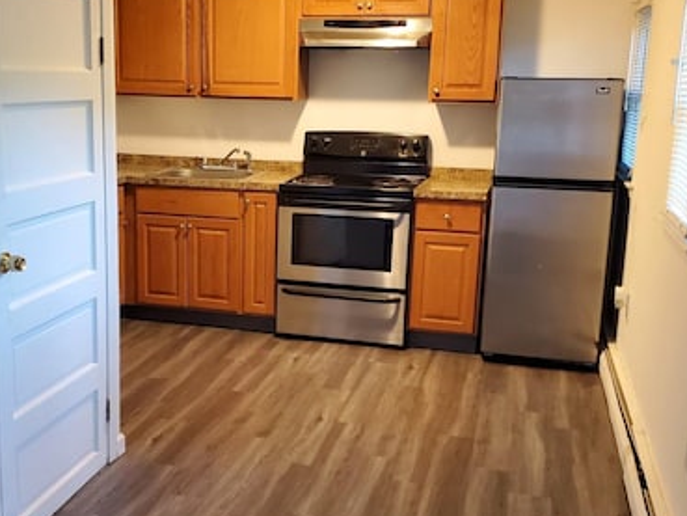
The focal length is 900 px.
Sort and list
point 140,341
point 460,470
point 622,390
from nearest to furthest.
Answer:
point 460,470, point 622,390, point 140,341

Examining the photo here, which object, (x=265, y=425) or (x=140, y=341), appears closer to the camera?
(x=265, y=425)

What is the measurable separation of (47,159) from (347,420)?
5.95 feet

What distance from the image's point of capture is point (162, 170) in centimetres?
559

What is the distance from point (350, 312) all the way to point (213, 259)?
0.86 m

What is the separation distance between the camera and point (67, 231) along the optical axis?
2.90 metres

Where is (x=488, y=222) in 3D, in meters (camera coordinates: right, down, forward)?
(0.74, -0.18, 4.76)

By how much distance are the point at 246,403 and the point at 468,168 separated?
2.09 m

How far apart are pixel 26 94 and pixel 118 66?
285cm

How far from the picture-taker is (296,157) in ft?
18.3

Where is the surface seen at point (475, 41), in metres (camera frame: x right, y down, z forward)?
(0.69, -1.15, 4.91)

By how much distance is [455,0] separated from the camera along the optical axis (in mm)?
4886

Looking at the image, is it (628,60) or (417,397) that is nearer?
(417,397)

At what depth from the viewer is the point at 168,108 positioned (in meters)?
5.64

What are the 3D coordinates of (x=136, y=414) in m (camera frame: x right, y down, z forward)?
(-0.90, 0.68, 3.86)

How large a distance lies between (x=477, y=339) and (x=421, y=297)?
375 mm

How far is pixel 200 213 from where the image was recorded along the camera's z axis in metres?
5.12

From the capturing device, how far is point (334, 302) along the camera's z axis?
5.03m

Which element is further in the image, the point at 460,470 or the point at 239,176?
the point at 239,176

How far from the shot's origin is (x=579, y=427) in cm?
398

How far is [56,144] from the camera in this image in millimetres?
2804

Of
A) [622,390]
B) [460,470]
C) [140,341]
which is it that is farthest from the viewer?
[140,341]

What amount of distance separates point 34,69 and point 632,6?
3.53 metres
